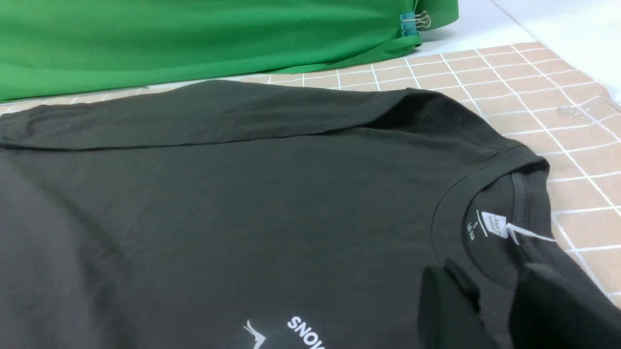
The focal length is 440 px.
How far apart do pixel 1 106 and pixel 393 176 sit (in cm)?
60.2

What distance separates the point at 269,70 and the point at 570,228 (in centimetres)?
45.2

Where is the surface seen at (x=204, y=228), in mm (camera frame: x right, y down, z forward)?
(-101, 40, 383)

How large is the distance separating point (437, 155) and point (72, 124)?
0.46 m

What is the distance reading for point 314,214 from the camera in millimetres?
379

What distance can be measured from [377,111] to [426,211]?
0.15m

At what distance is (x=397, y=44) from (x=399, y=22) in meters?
0.03

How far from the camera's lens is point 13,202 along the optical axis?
44.8 centimetres

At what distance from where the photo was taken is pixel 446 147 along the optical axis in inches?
16.98

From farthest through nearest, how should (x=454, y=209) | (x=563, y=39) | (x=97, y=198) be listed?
(x=563, y=39)
(x=97, y=198)
(x=454, y=209)

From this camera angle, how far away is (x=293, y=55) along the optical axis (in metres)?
0.63

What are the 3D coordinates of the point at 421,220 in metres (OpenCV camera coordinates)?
(0.082, 0.031, 0.356)

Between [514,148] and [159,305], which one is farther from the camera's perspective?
[514,148]

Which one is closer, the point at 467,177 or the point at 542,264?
the point at 542,264

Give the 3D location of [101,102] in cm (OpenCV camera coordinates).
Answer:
(-30.0, -11.1, 60.8)

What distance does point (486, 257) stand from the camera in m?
0.31

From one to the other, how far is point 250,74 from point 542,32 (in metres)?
0.42

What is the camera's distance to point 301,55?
0.63 metres

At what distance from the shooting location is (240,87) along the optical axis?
56.1 cm

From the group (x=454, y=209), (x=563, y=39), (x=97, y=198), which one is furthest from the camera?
(x=563, y=39)

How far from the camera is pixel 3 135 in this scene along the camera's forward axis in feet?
1.86

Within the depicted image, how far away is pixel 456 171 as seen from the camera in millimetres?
400

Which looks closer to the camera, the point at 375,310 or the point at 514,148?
the point at 375,310
